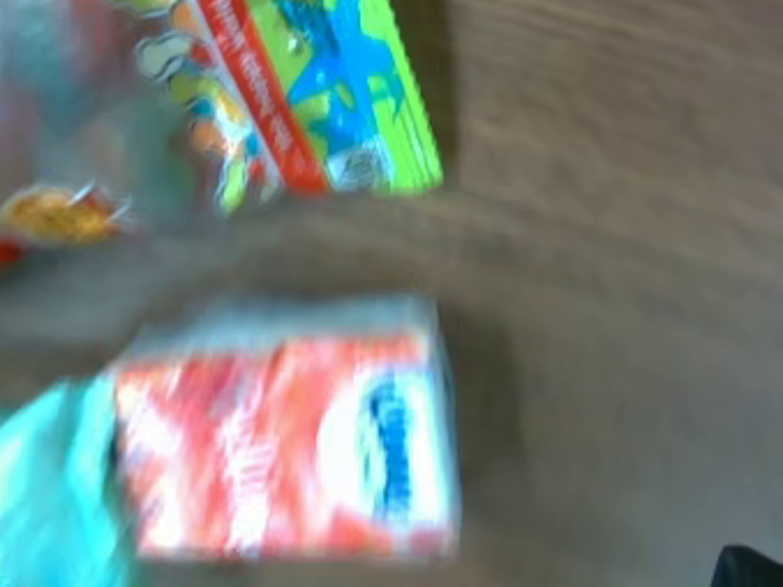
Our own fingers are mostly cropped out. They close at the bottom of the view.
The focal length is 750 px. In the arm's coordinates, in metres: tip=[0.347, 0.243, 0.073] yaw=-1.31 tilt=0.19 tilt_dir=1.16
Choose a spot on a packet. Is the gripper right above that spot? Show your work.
Packet: at (285, 400)
Going straight down, the gripper lands at: (391, 394)
Gap right in the picture ≈ -0.021 m
Gap up in the picture ≈ -0.003 m
Picture right, in the arm's axes = (cos(yaw), sin(yaw)) = (cos(-1.31), sin(-1.31)) = (0.258, -0.966)
Picture up, in the arm's axes = (-sin(yaw), cos(yaw)) = (0.966, 0.258)
Move = gap right × picture right + gap up × picture up = -0.021 × (0.258, -0.966) + (-0.003) × (0.966, 0.258) = (-0.008, 0.020) m
Goal = tip + move = (0.347, 0.243) + (-0.008, 0.020) = (0.339, 0.263) m
Distance to move = √((-0.008)² + 0.020²) = 0.022 m
Lined up (within 0.02 m)? 0.022 ≥ 0.02, so no
